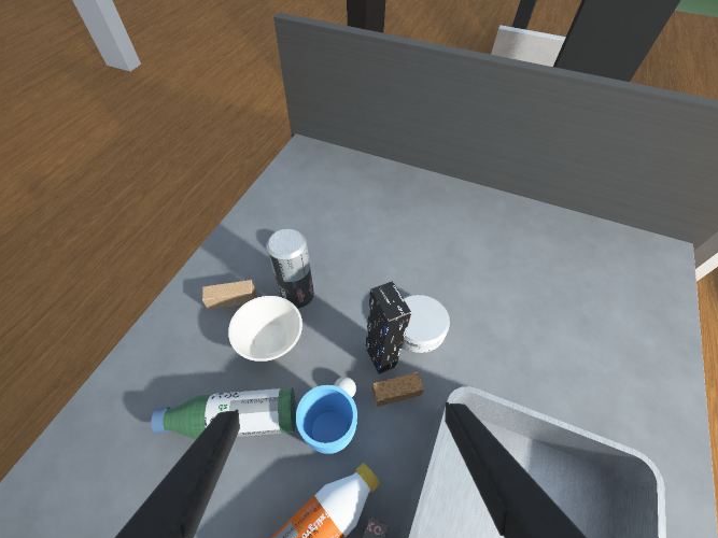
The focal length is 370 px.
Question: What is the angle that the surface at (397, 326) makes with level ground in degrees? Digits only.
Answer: 90

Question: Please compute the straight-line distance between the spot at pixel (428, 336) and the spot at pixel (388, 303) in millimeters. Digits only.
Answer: 147

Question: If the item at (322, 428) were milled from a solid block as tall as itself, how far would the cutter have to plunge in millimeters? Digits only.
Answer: 76

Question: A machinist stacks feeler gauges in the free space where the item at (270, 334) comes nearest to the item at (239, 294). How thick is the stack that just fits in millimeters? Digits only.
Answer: 24

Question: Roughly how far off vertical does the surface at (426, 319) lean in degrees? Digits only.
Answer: 90

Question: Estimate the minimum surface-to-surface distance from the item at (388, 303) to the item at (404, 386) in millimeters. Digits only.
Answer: 18

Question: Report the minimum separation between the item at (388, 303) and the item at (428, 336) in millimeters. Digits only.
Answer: 16

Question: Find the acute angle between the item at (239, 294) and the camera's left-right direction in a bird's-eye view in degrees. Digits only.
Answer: 11

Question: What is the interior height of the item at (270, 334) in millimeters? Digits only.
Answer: 40

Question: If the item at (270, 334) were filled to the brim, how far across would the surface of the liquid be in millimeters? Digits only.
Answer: 97

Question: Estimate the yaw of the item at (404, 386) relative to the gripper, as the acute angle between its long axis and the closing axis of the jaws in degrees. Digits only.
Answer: 12

